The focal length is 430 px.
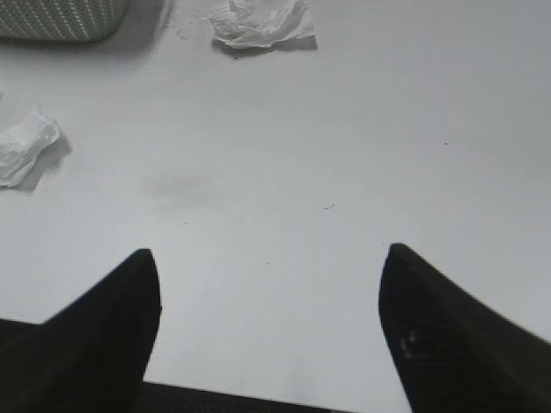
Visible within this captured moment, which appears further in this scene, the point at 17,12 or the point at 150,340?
the point at 17,12

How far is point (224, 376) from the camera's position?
11.53 inches

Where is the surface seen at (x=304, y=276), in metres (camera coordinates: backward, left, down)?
(-0.322, -0.021, 0.052)

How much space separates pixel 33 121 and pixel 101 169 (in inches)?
2.51

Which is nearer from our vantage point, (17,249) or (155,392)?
(155,392)

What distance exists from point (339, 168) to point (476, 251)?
0.400 ft

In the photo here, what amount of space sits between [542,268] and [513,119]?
0.137 m

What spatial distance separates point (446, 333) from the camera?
0.085m

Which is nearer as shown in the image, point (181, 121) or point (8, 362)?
point (8, 362)

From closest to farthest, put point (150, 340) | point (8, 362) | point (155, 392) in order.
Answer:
point (8, 362) < point (150, 340) < point (155, 392)

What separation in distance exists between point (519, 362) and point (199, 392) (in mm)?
256

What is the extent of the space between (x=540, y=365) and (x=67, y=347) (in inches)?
2.99

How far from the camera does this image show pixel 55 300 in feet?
1.016

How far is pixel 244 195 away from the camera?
34.8cm

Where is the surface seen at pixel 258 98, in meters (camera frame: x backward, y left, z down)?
(-0.387, 0.016, -0.097)

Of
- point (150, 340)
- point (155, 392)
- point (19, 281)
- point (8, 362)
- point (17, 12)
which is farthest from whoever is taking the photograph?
point (17, 12)

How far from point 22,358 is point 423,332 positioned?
0.252 ft

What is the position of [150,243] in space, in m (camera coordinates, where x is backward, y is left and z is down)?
(-0.329, 0.094, 0.028)

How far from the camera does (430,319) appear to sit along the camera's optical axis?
0.092 metres

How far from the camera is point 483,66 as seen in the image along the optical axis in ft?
1.348

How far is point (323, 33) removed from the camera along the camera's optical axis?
0.422 meters

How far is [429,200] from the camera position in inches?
13.82

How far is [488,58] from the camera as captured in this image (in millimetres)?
415
